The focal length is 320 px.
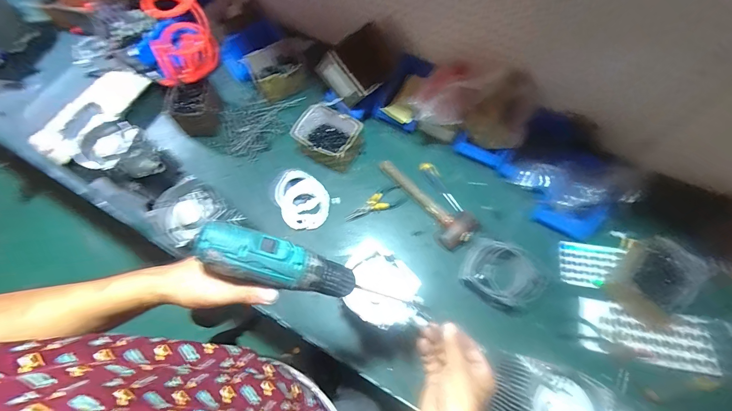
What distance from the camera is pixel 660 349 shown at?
0.657 meters

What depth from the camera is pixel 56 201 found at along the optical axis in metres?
1.844

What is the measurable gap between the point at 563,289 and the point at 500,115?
0.409m

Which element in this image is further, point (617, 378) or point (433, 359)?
point (617, 378)

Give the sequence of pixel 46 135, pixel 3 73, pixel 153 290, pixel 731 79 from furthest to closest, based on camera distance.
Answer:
pixel 3 73 > pixel 46 135 > pixel 731 79 > pixel 153 290

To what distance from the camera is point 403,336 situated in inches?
26.67

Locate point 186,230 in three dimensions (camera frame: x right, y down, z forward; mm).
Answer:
(-355, 50, 630)

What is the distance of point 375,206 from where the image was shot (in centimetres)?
80.7

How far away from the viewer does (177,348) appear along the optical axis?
1.091ft

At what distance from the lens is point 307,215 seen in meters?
0.799

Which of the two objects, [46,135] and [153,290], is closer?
[153,290]

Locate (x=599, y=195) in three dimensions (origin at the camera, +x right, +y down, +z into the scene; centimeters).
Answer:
(50.0, -2.2, 68.3)

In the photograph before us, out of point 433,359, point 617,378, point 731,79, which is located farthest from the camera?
point 617,378

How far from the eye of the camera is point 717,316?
66.7 centimetres

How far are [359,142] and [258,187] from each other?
0.937ft

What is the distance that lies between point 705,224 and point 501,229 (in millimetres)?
513

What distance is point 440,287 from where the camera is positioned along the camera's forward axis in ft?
2.482

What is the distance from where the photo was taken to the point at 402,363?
0.670m

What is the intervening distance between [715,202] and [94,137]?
4.745ft

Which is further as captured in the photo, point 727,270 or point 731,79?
point 727,270

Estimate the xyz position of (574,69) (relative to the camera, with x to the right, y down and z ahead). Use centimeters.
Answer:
(44.5, -29.1, 67.9)

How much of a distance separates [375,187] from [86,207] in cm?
199.7

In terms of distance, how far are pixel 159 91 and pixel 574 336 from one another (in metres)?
1.204
